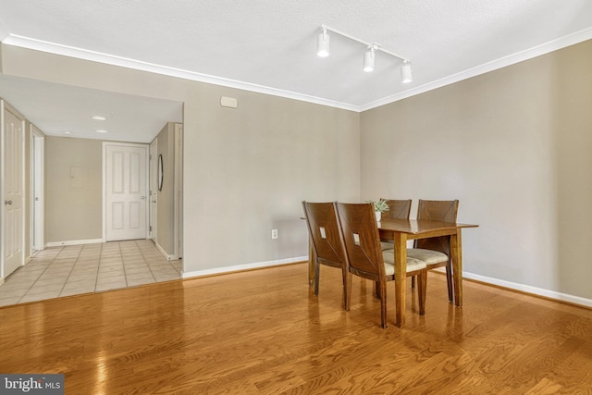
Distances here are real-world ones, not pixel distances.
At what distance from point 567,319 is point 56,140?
7356mm

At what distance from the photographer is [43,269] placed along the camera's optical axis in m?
3.66

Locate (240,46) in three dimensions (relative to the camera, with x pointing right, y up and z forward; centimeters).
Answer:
(-51, 136, 267)

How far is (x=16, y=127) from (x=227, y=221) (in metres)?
2.79

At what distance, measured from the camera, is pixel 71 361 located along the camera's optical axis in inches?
65.0

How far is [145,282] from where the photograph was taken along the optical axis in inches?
124

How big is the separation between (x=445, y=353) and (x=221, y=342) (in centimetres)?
135

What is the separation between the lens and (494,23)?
2.29 metres

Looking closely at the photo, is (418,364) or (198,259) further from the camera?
(198,259)

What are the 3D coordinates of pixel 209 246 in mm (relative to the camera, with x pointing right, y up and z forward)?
(-997, -565, 3410)

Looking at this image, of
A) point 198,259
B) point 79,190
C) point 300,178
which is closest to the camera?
point 198,259

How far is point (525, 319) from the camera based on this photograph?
7.23 feet

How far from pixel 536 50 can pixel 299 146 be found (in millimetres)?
2621

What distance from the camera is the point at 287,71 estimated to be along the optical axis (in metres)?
3.25

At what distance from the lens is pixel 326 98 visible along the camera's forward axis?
4.19m

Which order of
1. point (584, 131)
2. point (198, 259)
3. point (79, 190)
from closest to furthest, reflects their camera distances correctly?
point (584, 131), point (198, 259), point (79, 190)

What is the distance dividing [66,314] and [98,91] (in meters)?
2.03

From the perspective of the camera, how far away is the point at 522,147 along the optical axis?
9.22ft

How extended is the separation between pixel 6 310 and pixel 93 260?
6.24 ft

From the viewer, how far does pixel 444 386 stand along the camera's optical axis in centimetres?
143

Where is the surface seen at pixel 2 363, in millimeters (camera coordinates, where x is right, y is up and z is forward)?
(-1606, -906, 1618)

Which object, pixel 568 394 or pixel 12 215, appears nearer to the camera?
pixel 568 394

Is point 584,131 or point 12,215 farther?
point 12,215
